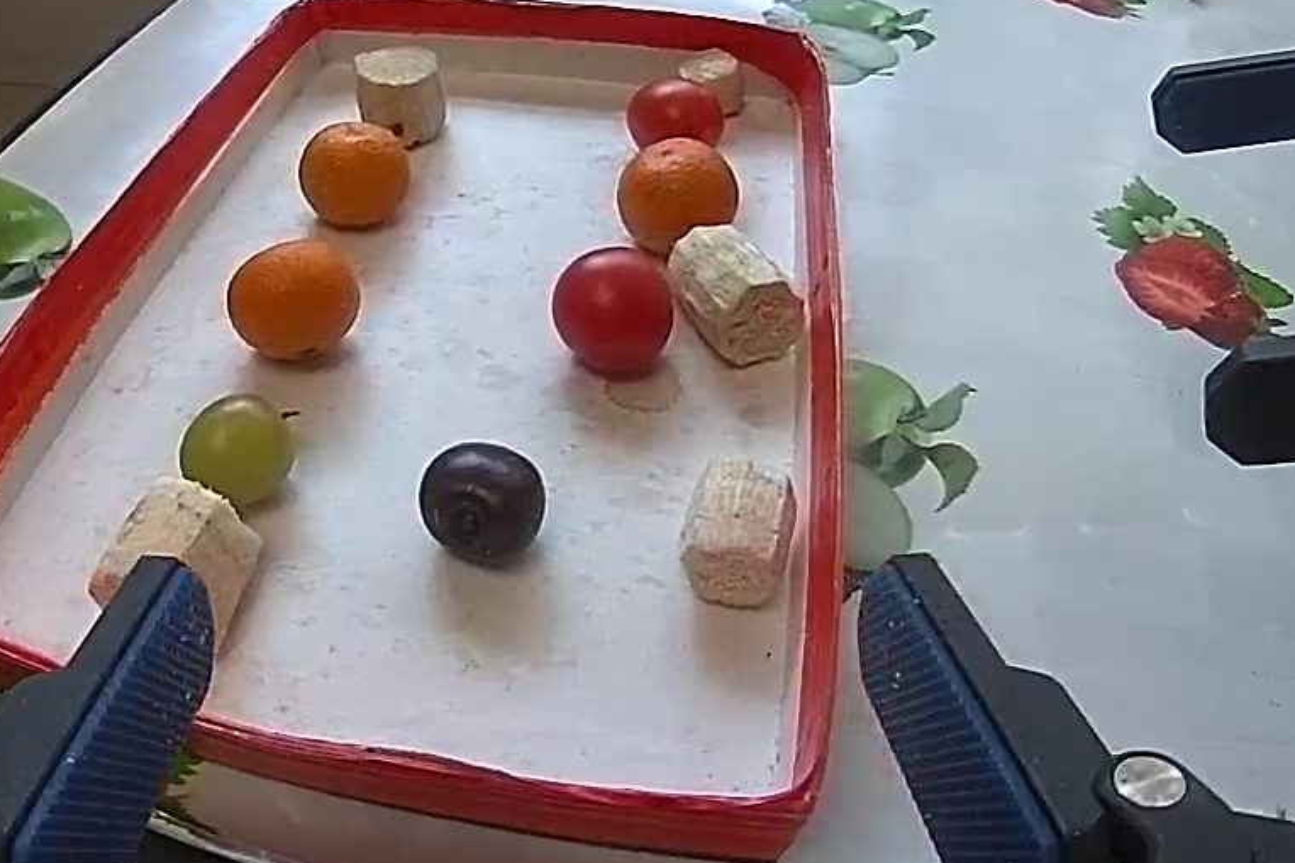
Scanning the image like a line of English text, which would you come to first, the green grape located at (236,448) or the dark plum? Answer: the green grape
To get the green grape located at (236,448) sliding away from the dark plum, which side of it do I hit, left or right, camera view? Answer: right
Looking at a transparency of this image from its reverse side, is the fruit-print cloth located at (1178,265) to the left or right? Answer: left
